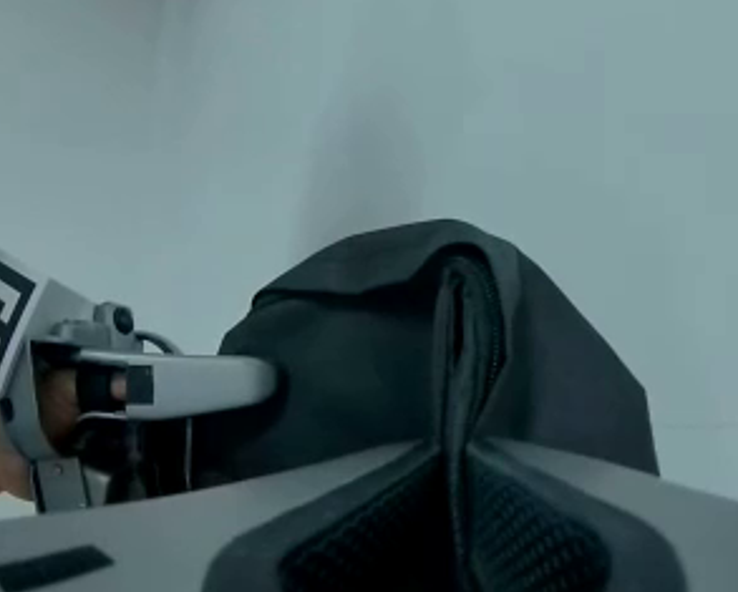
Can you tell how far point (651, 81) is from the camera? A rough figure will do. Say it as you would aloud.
two hundred forty-two millimetres
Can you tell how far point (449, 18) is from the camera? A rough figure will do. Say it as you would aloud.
three hundred ninety-seven millimetres
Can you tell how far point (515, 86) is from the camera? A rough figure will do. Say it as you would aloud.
three hundred forty-seven millimetres
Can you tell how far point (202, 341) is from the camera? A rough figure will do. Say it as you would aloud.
nine hundred fifty-four millimetres
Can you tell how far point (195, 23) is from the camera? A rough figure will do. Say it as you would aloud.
nine hundred eighty-two millimetres
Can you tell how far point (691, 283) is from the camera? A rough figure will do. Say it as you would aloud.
two hundred forty-six millimetres
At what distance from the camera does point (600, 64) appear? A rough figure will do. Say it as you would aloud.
two hundred seventy-four millimetres
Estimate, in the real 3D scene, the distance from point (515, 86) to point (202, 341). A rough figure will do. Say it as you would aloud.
eight hundred ninety-four millimetres
